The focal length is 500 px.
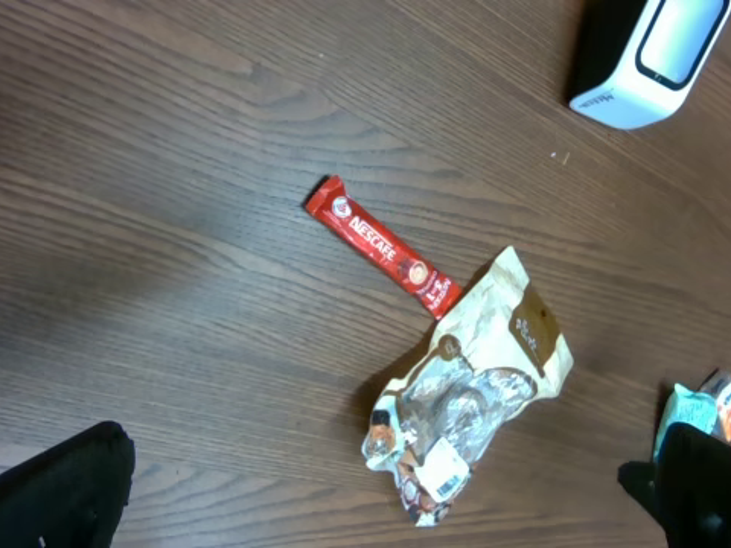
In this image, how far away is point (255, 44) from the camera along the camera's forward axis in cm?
33.9

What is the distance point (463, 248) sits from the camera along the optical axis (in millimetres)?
428

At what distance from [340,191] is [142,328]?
0.541 feet

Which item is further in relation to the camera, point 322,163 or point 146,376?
point 322,163

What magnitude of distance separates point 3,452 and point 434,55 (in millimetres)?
408

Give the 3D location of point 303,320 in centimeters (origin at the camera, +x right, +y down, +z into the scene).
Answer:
(-4.6, 3.5, 37.8)

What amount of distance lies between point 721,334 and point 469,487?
0.394 meters

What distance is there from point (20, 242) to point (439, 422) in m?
0.324

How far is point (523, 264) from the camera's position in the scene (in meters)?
0.456

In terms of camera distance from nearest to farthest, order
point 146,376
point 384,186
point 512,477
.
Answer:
point 146,376
point 384,186
point 512,477

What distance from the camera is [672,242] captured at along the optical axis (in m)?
0.539

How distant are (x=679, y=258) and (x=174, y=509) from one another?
0.563 metres

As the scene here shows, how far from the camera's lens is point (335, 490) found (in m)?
0.410

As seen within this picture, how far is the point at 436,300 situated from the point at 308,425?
0.473ft

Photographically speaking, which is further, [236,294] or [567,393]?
[567,393]

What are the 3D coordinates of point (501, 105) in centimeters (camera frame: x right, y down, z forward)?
(11.9, -14.7, 42.5)

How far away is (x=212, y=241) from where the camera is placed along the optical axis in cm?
34.5

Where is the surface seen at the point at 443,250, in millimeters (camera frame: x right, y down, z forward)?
(67, -20, 421)

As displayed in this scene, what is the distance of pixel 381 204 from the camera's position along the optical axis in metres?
0.392

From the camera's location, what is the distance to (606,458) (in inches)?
21.37

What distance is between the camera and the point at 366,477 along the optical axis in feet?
1.379

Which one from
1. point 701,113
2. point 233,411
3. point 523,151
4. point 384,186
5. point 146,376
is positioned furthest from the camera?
point 701,113

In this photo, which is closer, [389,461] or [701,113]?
[389,461]
